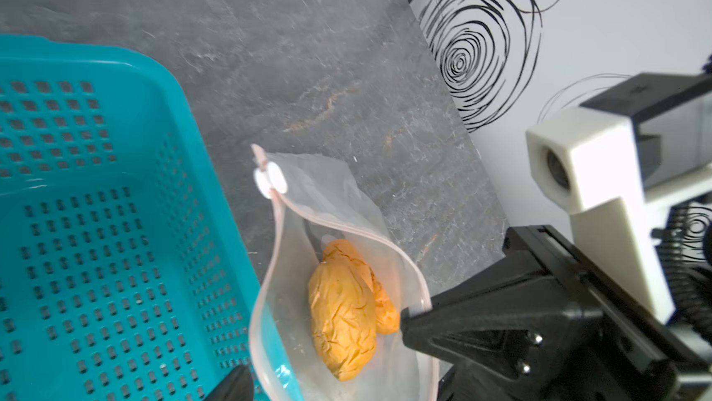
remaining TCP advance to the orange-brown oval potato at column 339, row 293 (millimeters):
111
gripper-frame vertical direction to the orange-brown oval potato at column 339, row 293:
down
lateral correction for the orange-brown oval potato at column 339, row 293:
left
